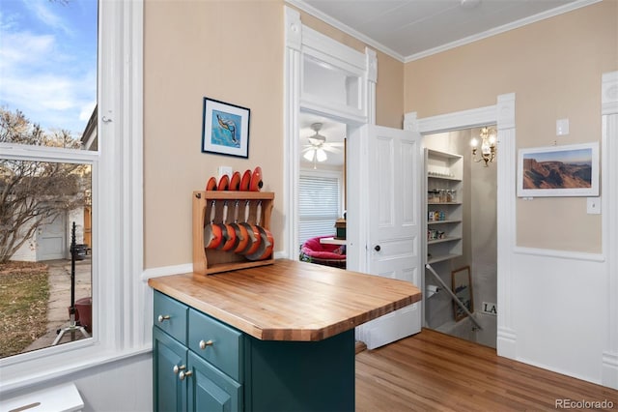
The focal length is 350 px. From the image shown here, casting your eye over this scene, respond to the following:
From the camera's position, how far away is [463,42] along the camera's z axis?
316 centimetres

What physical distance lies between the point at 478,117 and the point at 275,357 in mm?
2770

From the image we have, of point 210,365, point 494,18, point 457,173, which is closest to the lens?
point 210,365

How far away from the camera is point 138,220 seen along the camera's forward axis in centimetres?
175

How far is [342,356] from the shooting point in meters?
1.43

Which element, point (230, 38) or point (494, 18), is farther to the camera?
point (494, 18)

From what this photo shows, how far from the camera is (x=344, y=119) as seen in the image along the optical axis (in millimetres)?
2939

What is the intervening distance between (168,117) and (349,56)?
5.56ft

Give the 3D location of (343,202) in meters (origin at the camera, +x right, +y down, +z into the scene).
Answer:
(0.80, -0.08, 8.14)

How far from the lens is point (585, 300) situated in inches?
99.0

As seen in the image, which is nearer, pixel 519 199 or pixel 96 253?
pixel 96 253

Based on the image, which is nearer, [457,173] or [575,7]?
[575,7]

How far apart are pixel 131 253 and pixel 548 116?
9.97 ft

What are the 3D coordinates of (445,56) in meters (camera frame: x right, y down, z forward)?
(1.29, -1.40, 3.29)

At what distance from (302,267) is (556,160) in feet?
6.99

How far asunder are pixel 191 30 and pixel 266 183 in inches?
38.6

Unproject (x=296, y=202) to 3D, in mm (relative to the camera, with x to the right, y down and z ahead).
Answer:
(-86, -24, 2490)

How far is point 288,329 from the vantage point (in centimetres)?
101

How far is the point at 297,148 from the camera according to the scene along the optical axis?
2504 millimetres

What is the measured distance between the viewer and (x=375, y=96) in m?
3.22

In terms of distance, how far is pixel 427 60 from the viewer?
11.2 feet

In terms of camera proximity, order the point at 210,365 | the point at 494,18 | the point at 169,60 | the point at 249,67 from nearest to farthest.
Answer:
1. the point at 210,365
2. the point at 169,60
3. the point at 249,67
4. the point at 494,18

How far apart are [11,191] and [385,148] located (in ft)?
8.56
